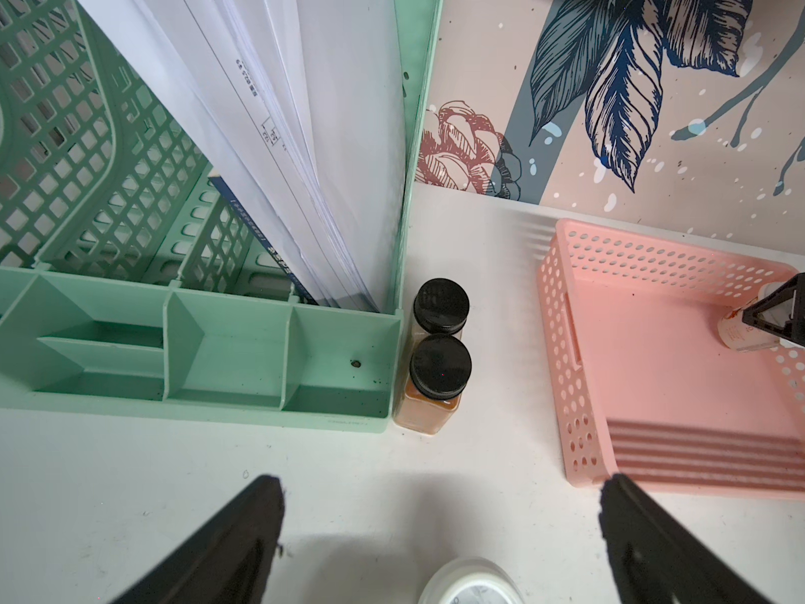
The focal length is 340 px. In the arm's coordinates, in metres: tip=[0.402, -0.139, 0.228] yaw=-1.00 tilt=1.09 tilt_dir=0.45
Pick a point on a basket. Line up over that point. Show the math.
Basket: pixel (677, 411)
Spot straight below the gripper: (380, 525)
Error right in the image ≈ 0.317 m
Error up in the image ≈ 0.103 m
Image right, in the arm's axes = (cos(yaw), sin(yaw)) = (cos(-1.00), sin(-1.00)) = (0.540, -0.841)
Image up, in the arm's axes = (-sin(yaw), cos(yaw)) = (0.841, 0.540)
Move = error right * image right + error up * image up = 0.317 * (0.540, -0.841) + 0.103 * (0.841, 0.540) = (0.258, -0.211) m
Goal = tip + move = (0.402, -0.139) + (0.258, -0.211) = (0.660, -0.350) m
Length of the move = sqrt(0.258^2 + (-0.211)^2) = 0.333 m
Lined up already (within 0.02 m)? 0.333 >= 0.02, so no
